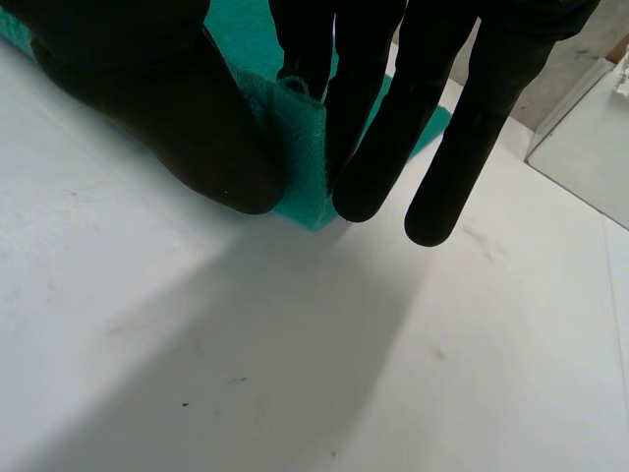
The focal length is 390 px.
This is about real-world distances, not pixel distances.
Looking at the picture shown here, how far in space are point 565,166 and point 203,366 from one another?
433 mm

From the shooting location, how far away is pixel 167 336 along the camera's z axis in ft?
0.45

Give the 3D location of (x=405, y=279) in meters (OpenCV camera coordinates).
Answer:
(0.051, 0.025, 0.209)

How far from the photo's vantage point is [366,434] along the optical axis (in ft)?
0.46

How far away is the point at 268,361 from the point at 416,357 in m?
0.07

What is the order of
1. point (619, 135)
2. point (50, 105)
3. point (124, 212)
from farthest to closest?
1. point (619, 135)
2. point (50, 105)
3. point (124, 212)

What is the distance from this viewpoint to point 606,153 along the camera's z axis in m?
0.39

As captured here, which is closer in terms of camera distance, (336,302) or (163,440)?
(163,440)

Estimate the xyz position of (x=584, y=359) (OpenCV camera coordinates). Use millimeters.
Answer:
(157, 73, 221)

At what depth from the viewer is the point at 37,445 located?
102 mm

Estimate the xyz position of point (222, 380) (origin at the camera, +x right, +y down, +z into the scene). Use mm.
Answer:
(-31, 51, 134)

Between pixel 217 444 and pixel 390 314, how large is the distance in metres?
0.10

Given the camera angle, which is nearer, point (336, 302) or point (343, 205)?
point (343, 205)

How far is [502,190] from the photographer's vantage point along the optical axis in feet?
1.14

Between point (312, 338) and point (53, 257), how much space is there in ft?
0.34

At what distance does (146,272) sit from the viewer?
0.15 metres

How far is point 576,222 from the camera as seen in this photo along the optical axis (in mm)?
362

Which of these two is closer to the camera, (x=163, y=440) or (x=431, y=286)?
(x=163, y=440)

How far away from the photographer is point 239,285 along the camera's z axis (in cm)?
16.4

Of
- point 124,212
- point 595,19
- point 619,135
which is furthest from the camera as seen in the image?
point 595,19

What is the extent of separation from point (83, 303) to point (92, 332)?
0.01 metres

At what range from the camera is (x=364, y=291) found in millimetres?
190

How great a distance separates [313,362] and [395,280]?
0.241 feet
